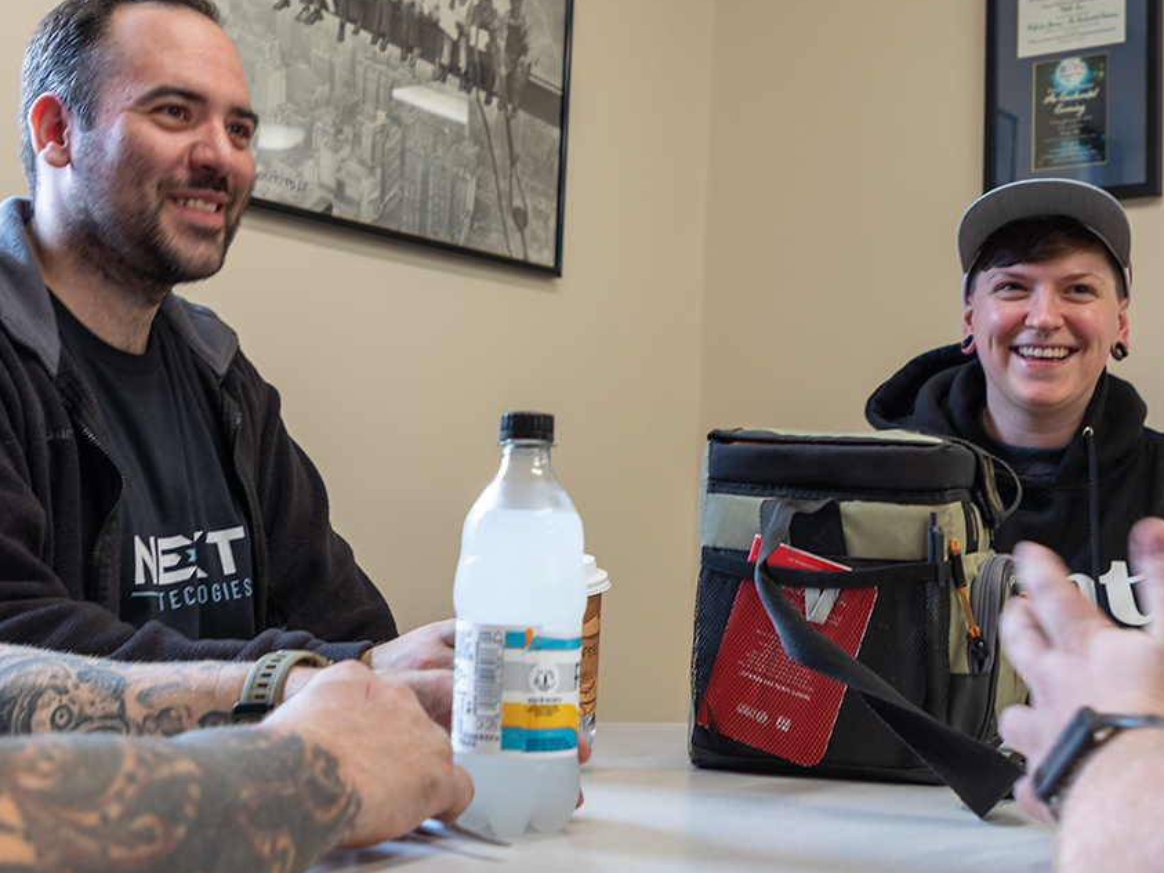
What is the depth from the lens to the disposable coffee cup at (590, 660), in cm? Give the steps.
Edge pixels: (594, 556), (586, 742)
Real size parallel to the image plane: about 16.1 cm
Apparent size = sqrt((594 - 586)^2 + (742 - 556)^2) = 186 px
Focal length: about 1550 px
Depth = focal length * real size / apparent size = 1550 * 16.1 / 186 = 134.2 cm
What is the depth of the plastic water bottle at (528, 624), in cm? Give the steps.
Edge pixels: (517, 412), (514, 836)
Real size parallel to the image plane: about 28.6 cm
Apparent size = sqrt((517 - 514)^2 + (836 - 412)^2) = 424 px
Depth = focal length * real size / apparent size = 1550 * 28.6 / 424 = 104.6 cm
